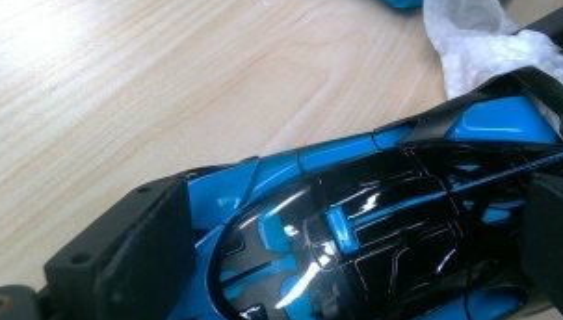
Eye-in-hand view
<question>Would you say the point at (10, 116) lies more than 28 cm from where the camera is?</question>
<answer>No.</answer>
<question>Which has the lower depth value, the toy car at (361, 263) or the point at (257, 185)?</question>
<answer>The toy car at (361, 263).</answer>
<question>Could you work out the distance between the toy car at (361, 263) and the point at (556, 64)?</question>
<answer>9.8 cm.</answer>
